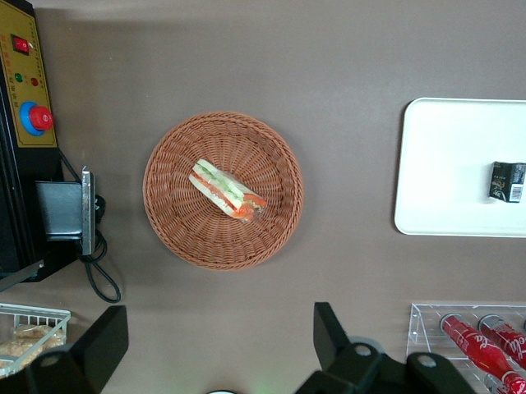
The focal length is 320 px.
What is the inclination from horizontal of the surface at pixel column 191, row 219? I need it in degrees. 15 degrees
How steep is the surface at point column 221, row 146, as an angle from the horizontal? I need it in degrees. 10 degrees
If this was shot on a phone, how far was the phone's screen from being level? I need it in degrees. 9 degrees
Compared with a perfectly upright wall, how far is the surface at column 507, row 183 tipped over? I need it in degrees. 12 degrees
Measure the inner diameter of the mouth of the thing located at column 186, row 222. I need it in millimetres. 273 mm
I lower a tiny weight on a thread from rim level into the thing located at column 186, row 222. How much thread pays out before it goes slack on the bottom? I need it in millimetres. 49 mm
